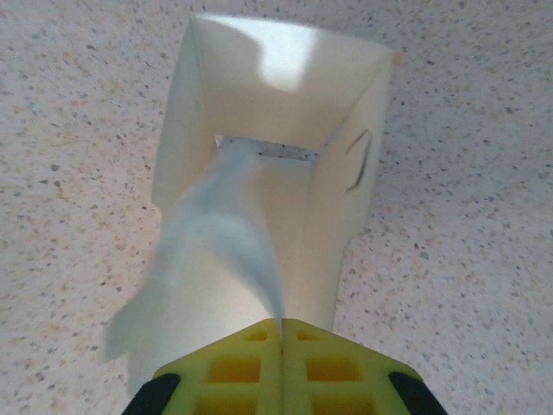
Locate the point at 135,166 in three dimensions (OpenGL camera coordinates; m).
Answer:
(-0.077, 0.024, -0.182)

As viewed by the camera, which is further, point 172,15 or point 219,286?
point 172,15

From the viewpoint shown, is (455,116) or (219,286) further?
(455,116)

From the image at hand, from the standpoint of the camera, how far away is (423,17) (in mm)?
209

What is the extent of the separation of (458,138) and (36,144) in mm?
238

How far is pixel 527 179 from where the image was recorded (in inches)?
8.04

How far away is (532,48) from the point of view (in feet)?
0.70

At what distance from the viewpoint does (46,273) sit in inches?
6.75

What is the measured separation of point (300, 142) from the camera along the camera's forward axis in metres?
0.17

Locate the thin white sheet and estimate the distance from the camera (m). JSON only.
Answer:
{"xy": [216, 252], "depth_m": 0.173}

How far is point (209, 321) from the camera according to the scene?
0.17m

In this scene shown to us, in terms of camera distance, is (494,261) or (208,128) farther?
(494,261)

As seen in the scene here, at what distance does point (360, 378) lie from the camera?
6.4 centimetres

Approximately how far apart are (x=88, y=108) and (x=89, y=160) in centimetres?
2.9

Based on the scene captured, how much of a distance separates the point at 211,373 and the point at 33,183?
0.17m

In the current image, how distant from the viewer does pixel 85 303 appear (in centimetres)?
17.2

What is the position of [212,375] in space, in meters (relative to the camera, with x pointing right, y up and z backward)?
(-0.013, -0.033, -0.067)

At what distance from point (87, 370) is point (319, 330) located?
14.6cm
